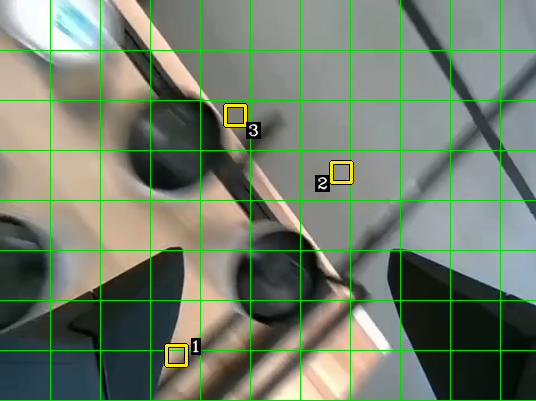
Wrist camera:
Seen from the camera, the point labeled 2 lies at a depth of 4.6 feet.
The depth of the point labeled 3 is 4.1 feet.
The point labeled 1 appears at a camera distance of 1.1 feet.
